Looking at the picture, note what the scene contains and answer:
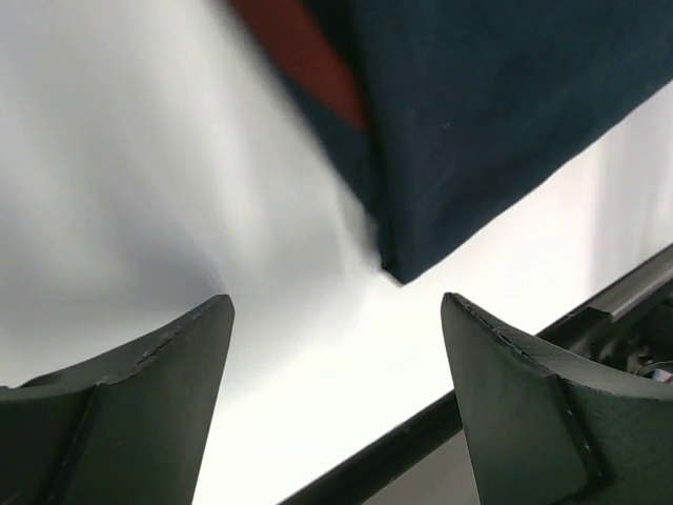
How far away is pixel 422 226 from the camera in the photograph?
180 millimetres

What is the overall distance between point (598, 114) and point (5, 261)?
281mm

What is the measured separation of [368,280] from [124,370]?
122 millimetres

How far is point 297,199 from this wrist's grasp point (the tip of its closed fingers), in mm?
43

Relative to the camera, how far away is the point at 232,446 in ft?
0.56

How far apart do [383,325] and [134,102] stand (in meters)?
0.14

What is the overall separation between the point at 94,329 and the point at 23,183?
1.90 inches

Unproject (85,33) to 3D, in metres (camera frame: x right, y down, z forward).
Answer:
(-0.069, -0.061, 0.111)

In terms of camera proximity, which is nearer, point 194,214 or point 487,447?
point 487,447

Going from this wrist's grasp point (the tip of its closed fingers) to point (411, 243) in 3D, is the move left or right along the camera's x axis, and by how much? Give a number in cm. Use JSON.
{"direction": "right", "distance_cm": 3.3}

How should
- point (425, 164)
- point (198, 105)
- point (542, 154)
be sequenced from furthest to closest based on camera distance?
point (542, 154), point (425, 164), point (198, 105)

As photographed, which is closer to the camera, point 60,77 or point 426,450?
point 60,77

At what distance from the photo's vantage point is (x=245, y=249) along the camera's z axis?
15.2 centimetres

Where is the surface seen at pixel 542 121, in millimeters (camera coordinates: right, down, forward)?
(102, -68, 207)

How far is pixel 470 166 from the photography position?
0.19 metres

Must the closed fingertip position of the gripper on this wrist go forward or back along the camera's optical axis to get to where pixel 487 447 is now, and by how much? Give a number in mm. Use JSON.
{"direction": "back", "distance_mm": 44}

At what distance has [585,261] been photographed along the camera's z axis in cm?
29.7

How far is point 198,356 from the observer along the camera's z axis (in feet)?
0.37

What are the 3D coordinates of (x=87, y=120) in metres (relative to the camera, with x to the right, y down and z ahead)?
(-0.072, -0.039, 0.116)

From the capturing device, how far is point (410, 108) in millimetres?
155

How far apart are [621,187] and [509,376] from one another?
0.28 m

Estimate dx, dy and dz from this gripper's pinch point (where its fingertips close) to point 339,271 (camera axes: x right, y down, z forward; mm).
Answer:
(1, -11, 29)

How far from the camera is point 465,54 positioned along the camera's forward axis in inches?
6.70

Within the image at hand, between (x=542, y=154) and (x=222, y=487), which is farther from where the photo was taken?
(x=542, y=154)

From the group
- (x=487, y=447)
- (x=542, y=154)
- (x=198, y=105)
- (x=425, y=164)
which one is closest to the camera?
(x=487, y=447)

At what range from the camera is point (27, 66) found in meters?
0.11

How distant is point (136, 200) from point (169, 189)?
0.01 m
